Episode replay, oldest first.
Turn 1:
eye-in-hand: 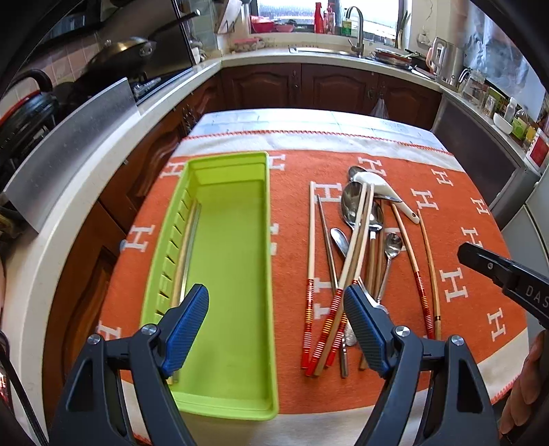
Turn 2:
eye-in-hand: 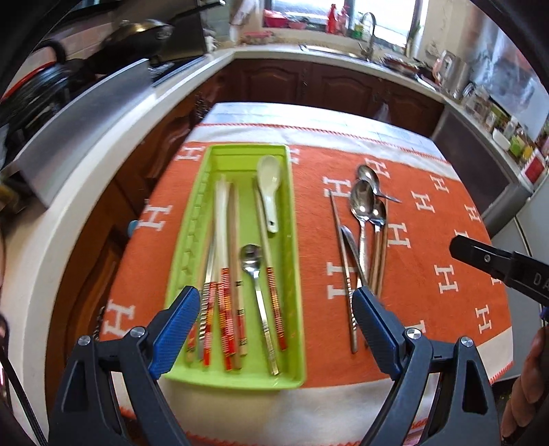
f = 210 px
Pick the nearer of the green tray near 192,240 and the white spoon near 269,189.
The green tray.

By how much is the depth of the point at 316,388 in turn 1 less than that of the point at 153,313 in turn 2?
0.043m.

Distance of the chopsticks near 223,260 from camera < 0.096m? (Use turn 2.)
No.

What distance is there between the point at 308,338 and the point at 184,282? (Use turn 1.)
0.141m.

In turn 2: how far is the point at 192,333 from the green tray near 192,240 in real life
0.100m.

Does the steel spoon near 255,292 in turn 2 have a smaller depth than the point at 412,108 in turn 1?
Yes.

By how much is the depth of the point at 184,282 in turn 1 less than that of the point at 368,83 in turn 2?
0.514m.

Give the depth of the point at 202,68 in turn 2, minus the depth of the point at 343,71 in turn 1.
-0.237m.

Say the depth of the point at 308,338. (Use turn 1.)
0.178m.

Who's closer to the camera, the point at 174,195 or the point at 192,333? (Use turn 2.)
The point at 192,333.

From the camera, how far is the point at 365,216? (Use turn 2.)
0.273m.

